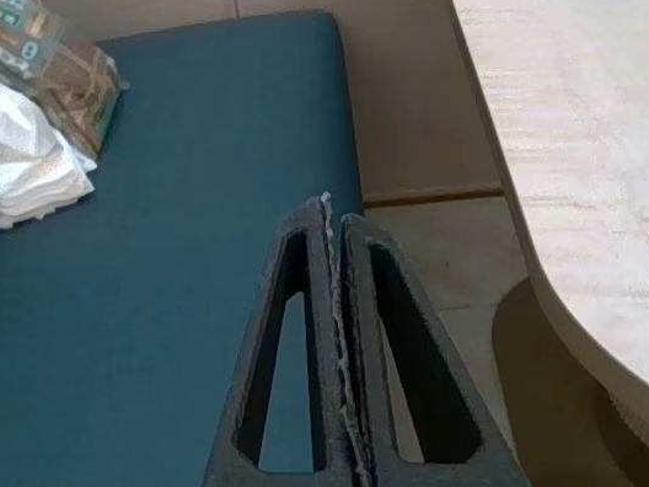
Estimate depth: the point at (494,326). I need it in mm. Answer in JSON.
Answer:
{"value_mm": 1331}
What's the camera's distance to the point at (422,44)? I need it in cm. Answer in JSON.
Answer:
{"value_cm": 158.0}
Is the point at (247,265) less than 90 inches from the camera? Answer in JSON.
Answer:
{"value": true}
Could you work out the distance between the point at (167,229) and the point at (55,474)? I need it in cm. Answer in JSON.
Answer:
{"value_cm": 36.8}
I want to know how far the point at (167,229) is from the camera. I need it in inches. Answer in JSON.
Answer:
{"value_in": 39.4}
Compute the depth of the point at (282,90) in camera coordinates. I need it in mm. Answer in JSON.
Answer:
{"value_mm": 1245}
